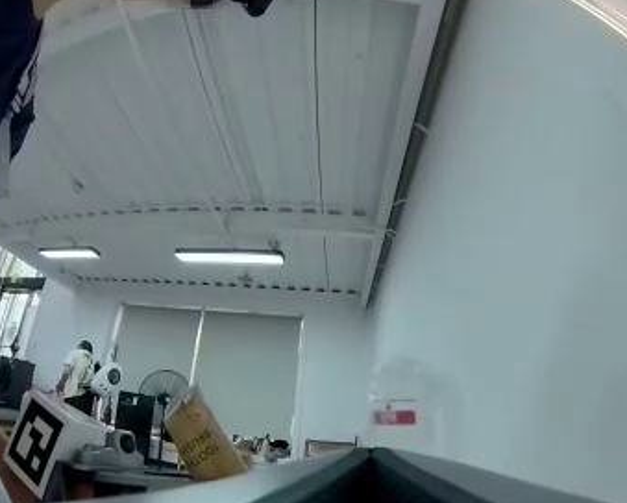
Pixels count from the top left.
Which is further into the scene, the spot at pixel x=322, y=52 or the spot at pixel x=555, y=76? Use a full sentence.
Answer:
Between the spot at pixel x=555, y=76 and the spot at pixel x=322, y=52, the one that lies farther from the camera is the spot at pixel x=322, y=52.
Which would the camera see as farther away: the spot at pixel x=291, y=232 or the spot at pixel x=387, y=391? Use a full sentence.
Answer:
In terms of distance to the camera, between the spot at pixel x=291, y=232 and the spot at pixel x=387, y=391 the larger belongs to the spot at pixel x=291, y=232.
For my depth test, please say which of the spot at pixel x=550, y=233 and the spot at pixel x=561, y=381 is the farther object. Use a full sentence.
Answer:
Of the spot at pixel x=550, y=233 and the spot at pixel x=561, y=381, the one with the larger depth is the spot at pixel x=550, y=233.
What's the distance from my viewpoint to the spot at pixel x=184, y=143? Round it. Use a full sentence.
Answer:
Relative to the camera, the spot at pixel x=184, y=143 sits at a depth of 231 centimetres.
